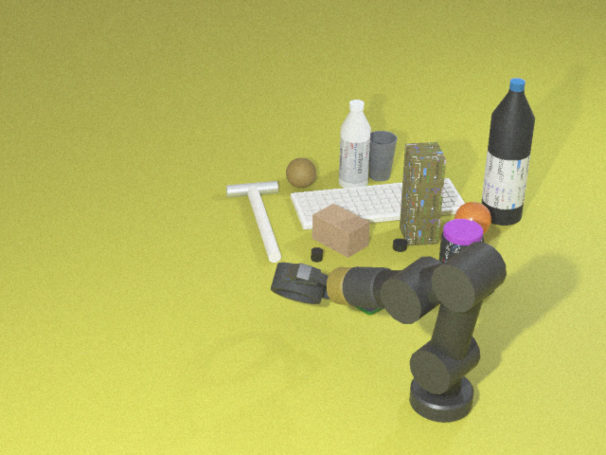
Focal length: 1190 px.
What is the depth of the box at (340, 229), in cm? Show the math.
Real size ≈ 12.4 cm
Endpoints: (313, 216), (368, 244)
Apparent size = sqrt((368 - 313)^2 + (244 - 216)^2) = 62 px
Depth = focal length * real size / apparent size = 1190 * 12.4 / 62 = 238.0 cm
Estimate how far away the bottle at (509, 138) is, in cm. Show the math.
Real size ≈ 31.7 cm
Endpoints: (499, 225), (517, 79)
Apparent size = sqrt((517 - 499)^2 + (225 - 79)^2) = 147 px
Depth = focal length * real size / apparent size = 1190 * 31.7 / 147 = 256.6 cm
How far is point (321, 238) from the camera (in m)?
2.41
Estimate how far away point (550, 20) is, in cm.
343.6
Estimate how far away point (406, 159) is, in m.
2.37
